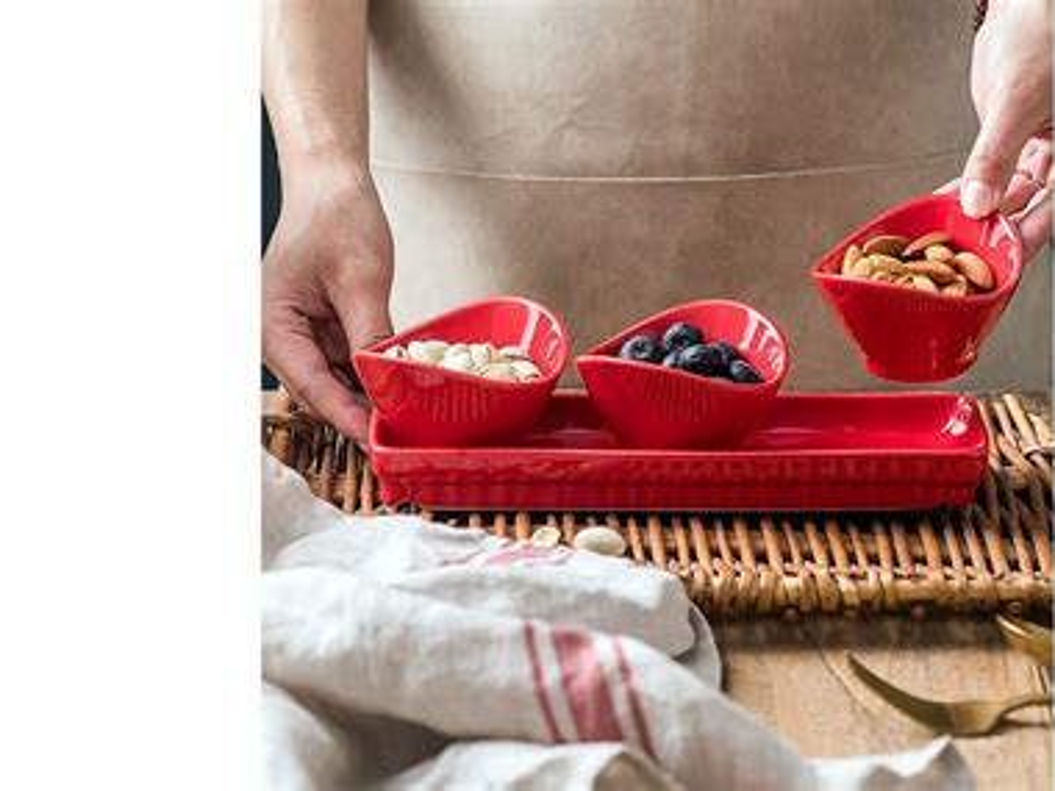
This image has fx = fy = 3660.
is the red ceramic bowl at (923,315) over 0.046m wide
Answer:
Yes
The white cloth napkin at (501,667) or the woven wicker mat at (795,542): which one is farther away from the camera?
Answer:
woven wicker mat
Measure the red bowl with blueberries at (687,376) for me, longest side. (in m) Leave out the unit.
Answer:
0.10
